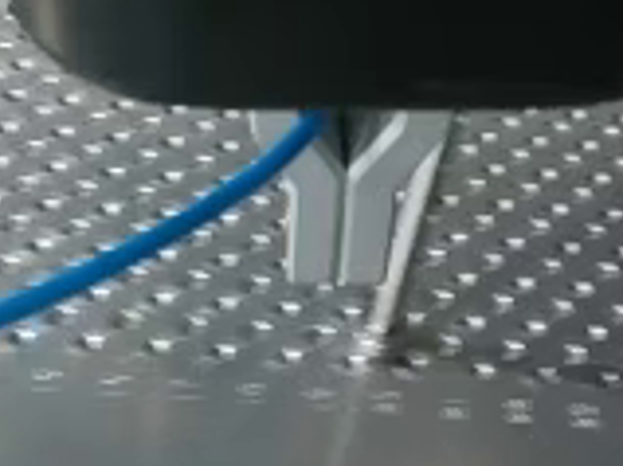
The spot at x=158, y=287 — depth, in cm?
37.2 cm
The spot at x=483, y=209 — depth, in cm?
42.7 cm
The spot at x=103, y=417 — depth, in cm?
33.2 cm
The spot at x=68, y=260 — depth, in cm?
37.5 cm
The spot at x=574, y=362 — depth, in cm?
37.8 cm
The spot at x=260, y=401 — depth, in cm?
34.5 cm
